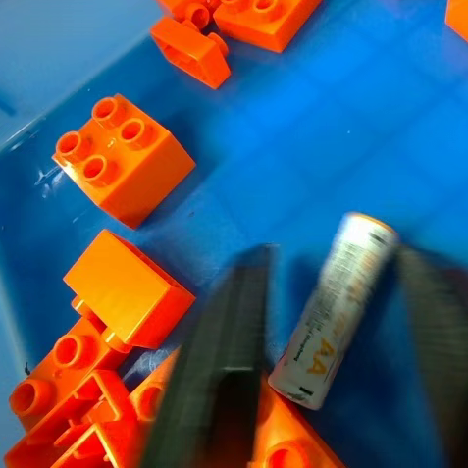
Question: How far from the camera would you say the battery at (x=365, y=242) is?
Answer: Roughly 10.0 cm.

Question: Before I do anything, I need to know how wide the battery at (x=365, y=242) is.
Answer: Roughly 1.3 cm.

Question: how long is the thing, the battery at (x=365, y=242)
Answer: Roughly 5.0 cm.

